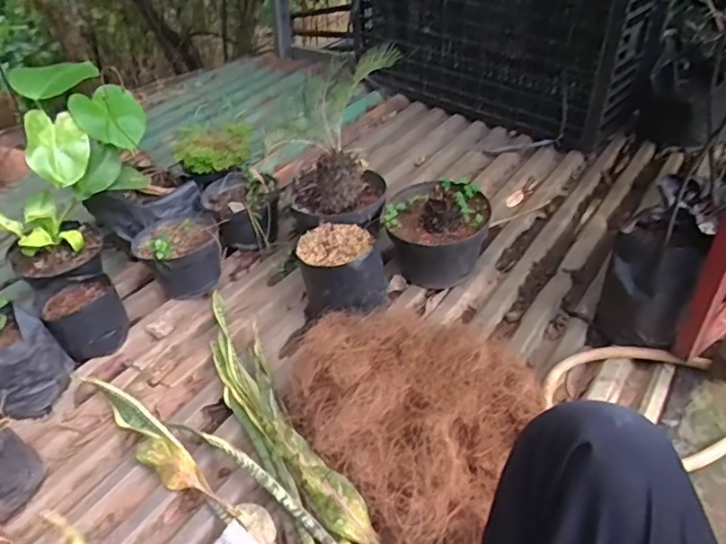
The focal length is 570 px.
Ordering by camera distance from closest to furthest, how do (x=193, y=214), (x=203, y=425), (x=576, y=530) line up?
1. (x=576, y=530)
2. (x=203, y=425)
3. (x=193, y=214)

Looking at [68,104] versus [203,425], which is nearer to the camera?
[203,425]

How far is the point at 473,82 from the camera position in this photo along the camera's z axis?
174.2cm

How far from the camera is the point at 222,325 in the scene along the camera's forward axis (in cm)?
111.4

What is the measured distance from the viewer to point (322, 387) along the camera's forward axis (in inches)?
33.67

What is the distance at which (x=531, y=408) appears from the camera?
0.870 meters

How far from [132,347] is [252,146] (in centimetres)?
54.7

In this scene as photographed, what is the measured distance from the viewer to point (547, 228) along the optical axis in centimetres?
132.1

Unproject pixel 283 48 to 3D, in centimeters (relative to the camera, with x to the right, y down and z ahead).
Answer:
(-33.2, -93.8, 242.4)

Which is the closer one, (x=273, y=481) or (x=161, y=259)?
(x=273, y=481)

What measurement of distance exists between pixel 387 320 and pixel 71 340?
0.596 meters

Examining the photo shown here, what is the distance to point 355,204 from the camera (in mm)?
1226

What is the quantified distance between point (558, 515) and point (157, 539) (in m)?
0.657

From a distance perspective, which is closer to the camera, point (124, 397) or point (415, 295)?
point (124, 397)

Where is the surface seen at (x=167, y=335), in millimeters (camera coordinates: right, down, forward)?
(-383, 125, 1145)

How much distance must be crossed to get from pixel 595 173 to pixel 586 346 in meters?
0.654

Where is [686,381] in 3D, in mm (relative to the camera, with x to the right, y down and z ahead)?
(559, 188, 963)

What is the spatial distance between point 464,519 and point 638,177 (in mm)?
1073

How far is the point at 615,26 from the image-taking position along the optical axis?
1.352 m

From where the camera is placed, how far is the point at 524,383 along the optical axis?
86.8 centimetres

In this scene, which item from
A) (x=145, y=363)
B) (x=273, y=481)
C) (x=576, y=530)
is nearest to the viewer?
(x=576, y=530)

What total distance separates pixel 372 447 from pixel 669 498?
48.6 centimetres

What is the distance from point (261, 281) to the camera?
1266mm
